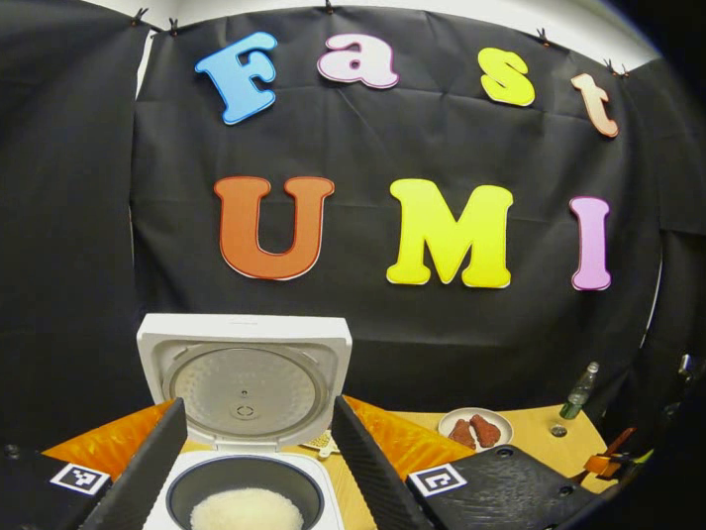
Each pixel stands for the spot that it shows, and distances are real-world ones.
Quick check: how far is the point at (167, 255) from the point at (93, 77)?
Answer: ~0.646 metres
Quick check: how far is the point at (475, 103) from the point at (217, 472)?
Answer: ~1.038 metres
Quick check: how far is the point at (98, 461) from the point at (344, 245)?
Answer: ~0.726 metres
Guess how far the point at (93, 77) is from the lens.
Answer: Looks like 0.490 metres.
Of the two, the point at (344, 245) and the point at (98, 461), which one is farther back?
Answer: The point at (344, 245) is deeper.
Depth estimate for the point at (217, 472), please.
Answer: Depth: 0.325 metres.
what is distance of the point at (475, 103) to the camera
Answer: About 0.703 metres from the camera.
